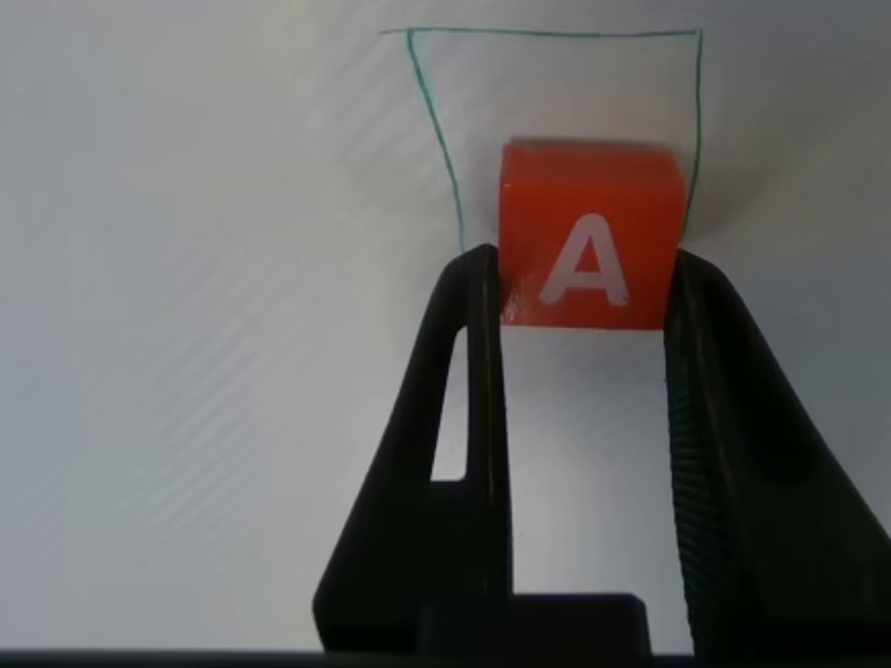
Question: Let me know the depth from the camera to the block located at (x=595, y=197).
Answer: about 0.107 meters

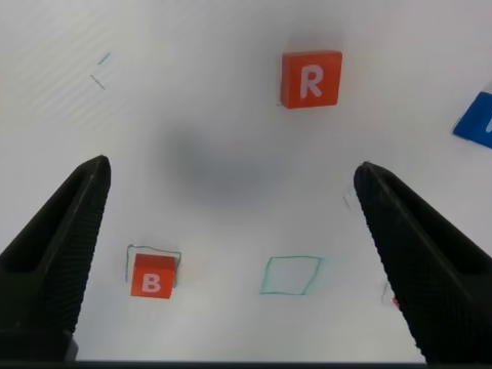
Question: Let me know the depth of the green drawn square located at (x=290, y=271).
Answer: about 0.267 meters

